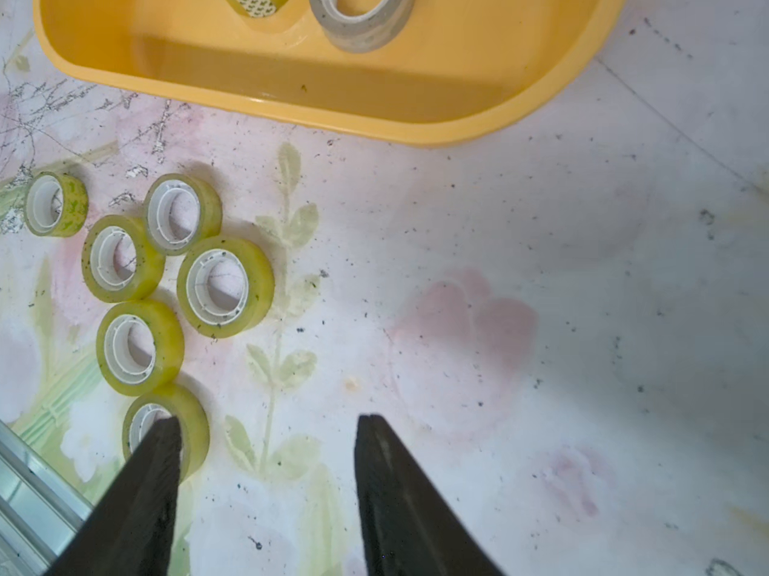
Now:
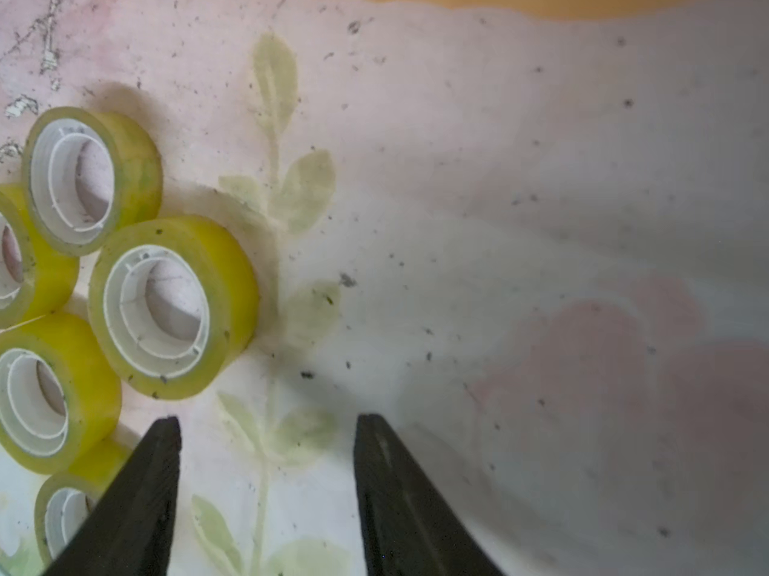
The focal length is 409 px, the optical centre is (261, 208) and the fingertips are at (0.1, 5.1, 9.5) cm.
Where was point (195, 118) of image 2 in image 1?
[244, 183]
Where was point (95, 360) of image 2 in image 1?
[172, 324]
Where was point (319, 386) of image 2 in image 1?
[307, 336]
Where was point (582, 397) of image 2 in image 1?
[440, 333]
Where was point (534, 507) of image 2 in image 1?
[420, 397]
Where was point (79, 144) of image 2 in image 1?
[174, 194]
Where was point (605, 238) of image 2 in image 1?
[447, 249]
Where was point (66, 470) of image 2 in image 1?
[150, 392]
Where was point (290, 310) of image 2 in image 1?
[292, 292]
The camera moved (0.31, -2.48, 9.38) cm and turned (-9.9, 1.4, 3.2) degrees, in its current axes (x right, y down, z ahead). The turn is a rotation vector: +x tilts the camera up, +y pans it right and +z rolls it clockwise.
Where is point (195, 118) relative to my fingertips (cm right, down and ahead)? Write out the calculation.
Match in image 1: (244, 183)
Lens distortion: small
With the camera's turn undone = (244, 183) rotated by (9.9, -1.4, -3.2) degrees = (230, 112)
Shift in x = 230 − 195 = 35 px
Pixels from centre = 230 − 261 = -31 px
Depth = (focal length × move right − pixels from centre × move ahead) / shift = (409 × 0.31 − (-31) × 9.38) / 35 = (126.79 − (-290.78)) / 35 = 417.57 / 35 = 11.9 cm
Right of the camera ≈ -1.9 cm
Down from the camera ≈ -2.4 cm
Offset = (right, down, depth) − fingertips = (-1.9, -2.4, 11.9) − (0.1, 5.1, 9.5) = (-2.0, -7.5, 2.4) cm
Would closing now pinch that exact spot? no
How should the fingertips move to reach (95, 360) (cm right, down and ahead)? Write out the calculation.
Match in image 1: (172, 324)
Lens distortion: small
With the camera's turn undone = (172, 324) rotated by (9.9, -1.4, -3.2) degrees = (169, 256)
Shift in y = 256 − 360 = -104 px
Pixels from centre = 256 − 208 = 48 px
Depth = (focal length × move down − pixels from centre × move ahead) / shift = (409 × (-2.48) − 48 × 9.38) / (-104) = (-1014.32 − 450.24) / (-104) = -1464.56 / (-104) = 14.1 cm
Right of the camera ≈ -5.7 cm
Down from the camera ≈ 4.9 cm
Offset = (right, down, depth) − fingertips = (-5.7, 4.9, 14.1) − (0.1, 5.1, 9.5) = (-5.8, -0.2, 4.6) cm
Would closing now pinch that exact spot? no
